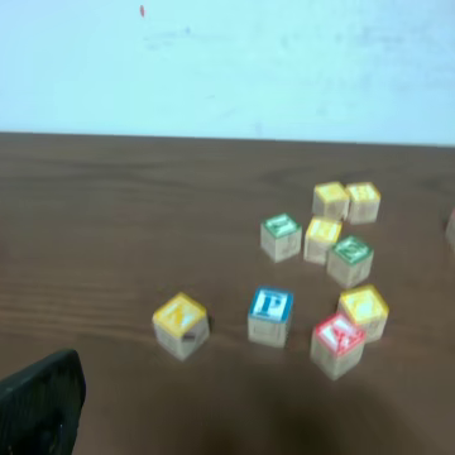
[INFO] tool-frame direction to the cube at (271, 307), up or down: down
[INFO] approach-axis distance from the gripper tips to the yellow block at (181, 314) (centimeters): 18.0
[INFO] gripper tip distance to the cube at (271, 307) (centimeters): 22.5
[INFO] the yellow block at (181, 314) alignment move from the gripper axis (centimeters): left 7.4, down 12.4
